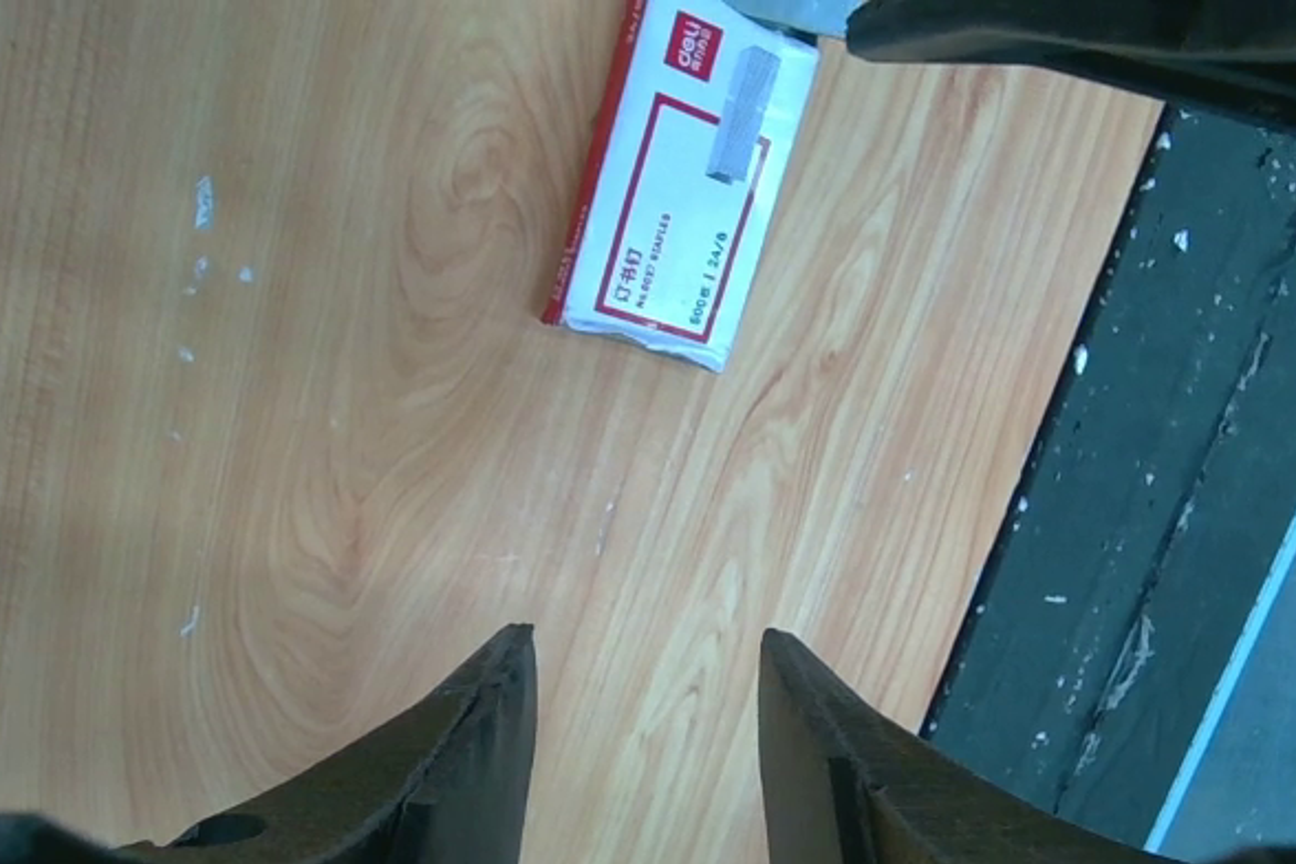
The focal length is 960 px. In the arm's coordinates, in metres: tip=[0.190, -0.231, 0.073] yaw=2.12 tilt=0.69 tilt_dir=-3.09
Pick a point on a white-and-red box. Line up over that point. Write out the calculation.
White-and-red box: pixel (710, 76)
Spot straight below the gripper: (531, 528)
Offset right in the picture ≈ 0.034 m
Offset up in the picture ≈ 0.092 m
Picture right, in the arm's axes = (cos(yaw), sin(yaw)) = (cos(2.12), sin(2.12)) = (-0.522, 0.853)
Picture up, in the arm's axes = (-sin(yaw), cos(yaw)) = (-0.853, -0.522)
Move = offset right · picture right + offset up · picture up = 0.034 · (-0.522, 0.853) + 0.092 · (-0.853, -0.522) = (-0.096, -0.019) m
Goal = tip + move = (0.190, -0.231) + (-0.096, -0.019) = (0.094, -0.250) m
Length of the move = √((-0.096)² + (-0.019)²) = 0.098 m
Lined up already (within 0.02 m)? 0.098 ≥ 0.02, so no
